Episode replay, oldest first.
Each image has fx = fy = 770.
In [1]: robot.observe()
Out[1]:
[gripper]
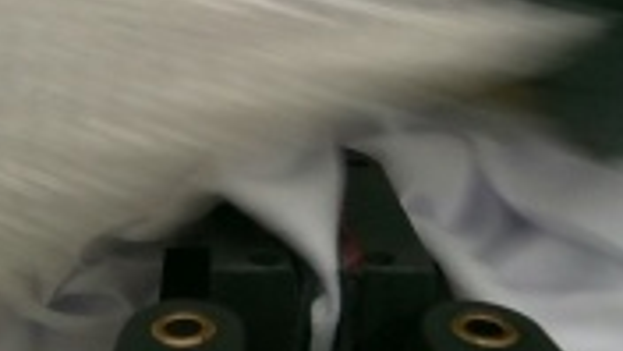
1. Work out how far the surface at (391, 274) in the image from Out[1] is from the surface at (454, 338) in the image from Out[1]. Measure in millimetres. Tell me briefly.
Best guess: 10 millimeters.
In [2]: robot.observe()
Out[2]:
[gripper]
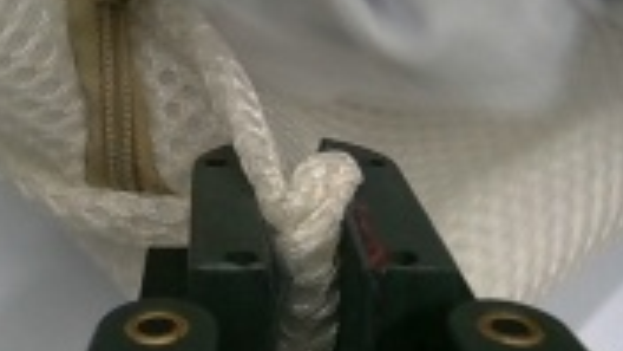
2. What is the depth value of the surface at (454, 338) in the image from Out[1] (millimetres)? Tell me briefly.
Around 71 millimeters.
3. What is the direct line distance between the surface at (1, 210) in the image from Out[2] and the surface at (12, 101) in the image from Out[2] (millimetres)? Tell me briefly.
~47 millimeters
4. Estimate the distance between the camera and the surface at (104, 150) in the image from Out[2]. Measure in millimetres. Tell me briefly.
116 millimeters, roughly.
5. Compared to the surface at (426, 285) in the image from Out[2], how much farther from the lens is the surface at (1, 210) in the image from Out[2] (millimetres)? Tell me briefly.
Depth difference is 74 millimeters.
